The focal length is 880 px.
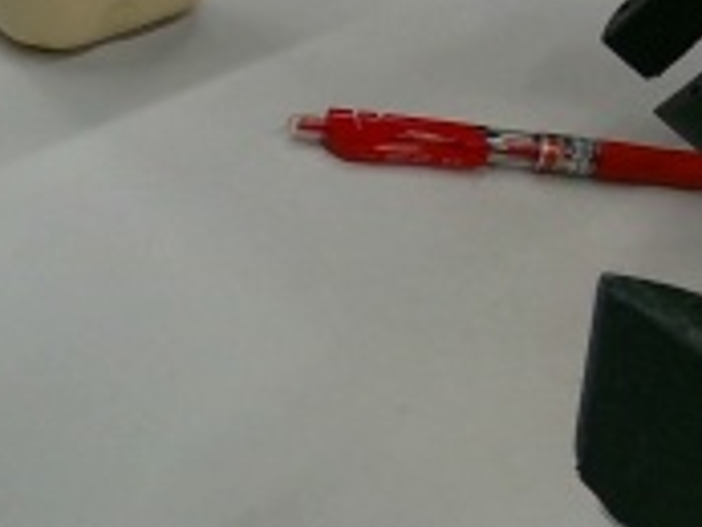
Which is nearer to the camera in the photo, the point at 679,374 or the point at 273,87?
the point at 679,374

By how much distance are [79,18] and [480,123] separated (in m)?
0.137

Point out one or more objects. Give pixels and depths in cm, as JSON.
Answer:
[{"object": "pen", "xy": [517, 147], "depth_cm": 28.5}]

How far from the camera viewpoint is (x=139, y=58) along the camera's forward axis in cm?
29.2

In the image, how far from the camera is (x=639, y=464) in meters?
0.094

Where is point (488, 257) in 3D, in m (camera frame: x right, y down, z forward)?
(0.037, -0.002, 0.258)

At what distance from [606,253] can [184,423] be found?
0.139 meters

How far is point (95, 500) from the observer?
17.5cm

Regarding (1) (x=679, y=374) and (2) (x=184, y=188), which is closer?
(1) (x=679, y=374)

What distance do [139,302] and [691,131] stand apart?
0.513 ft

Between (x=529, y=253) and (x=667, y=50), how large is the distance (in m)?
0.085

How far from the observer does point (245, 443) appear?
19.4cm

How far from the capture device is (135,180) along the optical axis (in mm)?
248

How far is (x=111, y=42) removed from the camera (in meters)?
0.295

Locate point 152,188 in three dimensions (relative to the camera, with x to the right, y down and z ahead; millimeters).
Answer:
(-57, -22, 247)

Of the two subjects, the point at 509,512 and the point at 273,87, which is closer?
the point at 509,512

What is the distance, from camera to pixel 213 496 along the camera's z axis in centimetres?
18.3

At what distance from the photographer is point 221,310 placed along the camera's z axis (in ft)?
0.724
